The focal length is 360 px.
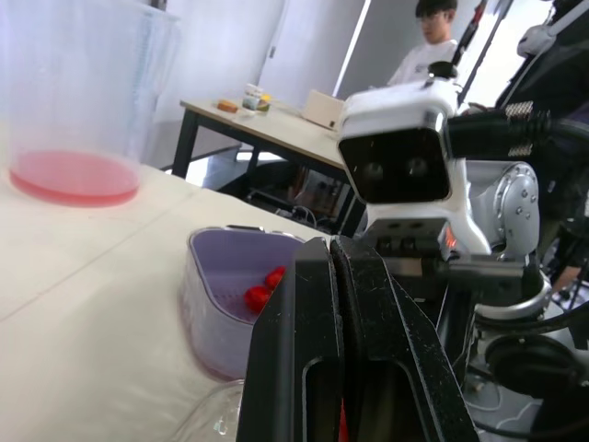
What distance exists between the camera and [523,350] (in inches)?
11.26

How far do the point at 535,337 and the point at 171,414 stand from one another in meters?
0.282

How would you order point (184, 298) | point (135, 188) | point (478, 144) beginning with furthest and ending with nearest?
point (135, 188)
point (184, 298)
point (478, 144)

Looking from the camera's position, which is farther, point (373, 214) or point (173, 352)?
point (173, 352)

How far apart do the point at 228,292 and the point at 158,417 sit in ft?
0.511

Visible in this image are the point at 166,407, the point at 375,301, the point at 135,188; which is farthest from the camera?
the point at 135,188

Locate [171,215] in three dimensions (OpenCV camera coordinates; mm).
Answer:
(-194, -14, 558)

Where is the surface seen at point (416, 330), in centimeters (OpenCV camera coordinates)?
(2.1, 1.8, 6.3)

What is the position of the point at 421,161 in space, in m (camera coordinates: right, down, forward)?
(0.049, -0.025, 0.144)

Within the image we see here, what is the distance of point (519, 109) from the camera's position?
0.127 metres

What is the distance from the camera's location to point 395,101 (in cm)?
13.8

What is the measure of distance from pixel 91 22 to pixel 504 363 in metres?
0.538

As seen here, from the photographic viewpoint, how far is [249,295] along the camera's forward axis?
388mm

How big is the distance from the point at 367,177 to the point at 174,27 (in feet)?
1.500

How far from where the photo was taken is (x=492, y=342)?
0.979 ft

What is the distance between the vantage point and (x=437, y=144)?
13.4 centimetres

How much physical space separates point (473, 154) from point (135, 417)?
27.0 centimetres

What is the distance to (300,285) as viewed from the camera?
0.226ft

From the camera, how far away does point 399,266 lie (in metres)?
0.147

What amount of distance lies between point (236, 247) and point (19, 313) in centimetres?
20.7

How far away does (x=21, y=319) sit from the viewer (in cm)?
29.9

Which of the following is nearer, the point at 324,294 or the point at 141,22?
the point at 324,294

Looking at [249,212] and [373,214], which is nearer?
[373,214]
